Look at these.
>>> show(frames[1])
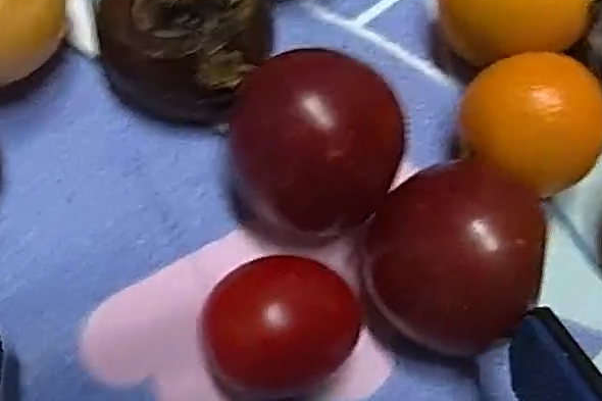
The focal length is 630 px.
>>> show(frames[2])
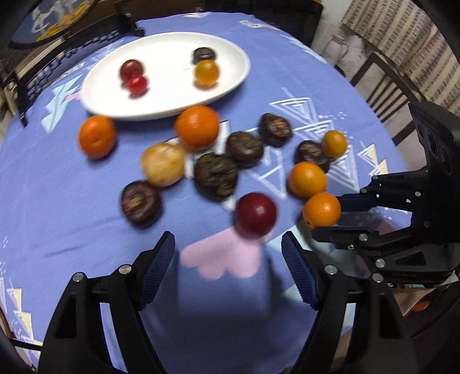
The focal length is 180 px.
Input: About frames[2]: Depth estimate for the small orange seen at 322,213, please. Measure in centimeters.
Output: 13.4
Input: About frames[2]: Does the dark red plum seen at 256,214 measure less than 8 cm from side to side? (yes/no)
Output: yes
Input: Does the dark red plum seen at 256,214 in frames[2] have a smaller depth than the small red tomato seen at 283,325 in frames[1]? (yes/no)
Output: no
